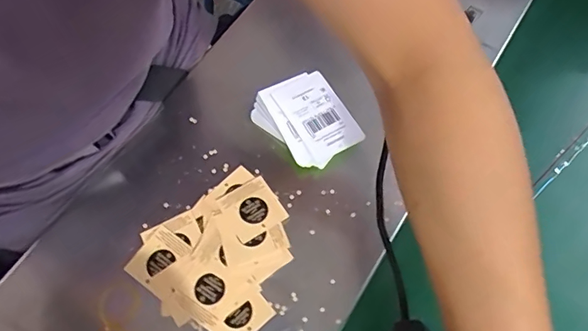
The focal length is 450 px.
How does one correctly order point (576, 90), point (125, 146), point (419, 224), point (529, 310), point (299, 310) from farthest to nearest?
point (576, 90)
point (125, 146)
point (299, 310)
point (419, 224)
point (529, 310)

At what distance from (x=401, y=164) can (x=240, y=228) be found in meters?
0.157

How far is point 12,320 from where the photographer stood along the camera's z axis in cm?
49.9

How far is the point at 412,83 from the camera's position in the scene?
0.229 metres

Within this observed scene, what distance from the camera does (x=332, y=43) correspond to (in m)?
0.747

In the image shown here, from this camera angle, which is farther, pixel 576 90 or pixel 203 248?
pixel 576 90

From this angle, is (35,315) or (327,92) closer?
(327,92)

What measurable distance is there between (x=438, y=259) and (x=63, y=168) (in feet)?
0.996

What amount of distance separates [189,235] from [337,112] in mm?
160

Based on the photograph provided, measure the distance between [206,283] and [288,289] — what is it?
63 millimetres

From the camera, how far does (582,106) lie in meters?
0.462

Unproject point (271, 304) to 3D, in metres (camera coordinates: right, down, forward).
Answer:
(-0.017, 0.105, 0.342)

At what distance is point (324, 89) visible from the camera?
400 mm

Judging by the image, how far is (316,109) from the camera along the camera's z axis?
393 millimetres

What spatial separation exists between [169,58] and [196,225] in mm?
156

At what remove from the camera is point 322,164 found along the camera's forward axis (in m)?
0.382

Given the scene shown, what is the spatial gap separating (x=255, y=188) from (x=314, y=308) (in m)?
0.106

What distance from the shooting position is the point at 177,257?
355 millimetres

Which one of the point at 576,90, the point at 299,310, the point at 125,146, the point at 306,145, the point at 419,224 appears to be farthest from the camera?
the point at 576,90

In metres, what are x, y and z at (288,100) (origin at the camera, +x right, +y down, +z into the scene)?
(-0.005, -0.057, 0.397)

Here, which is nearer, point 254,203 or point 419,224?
point 419,224

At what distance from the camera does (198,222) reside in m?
0.368

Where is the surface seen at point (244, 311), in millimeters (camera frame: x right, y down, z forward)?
(-37, 109, 340)
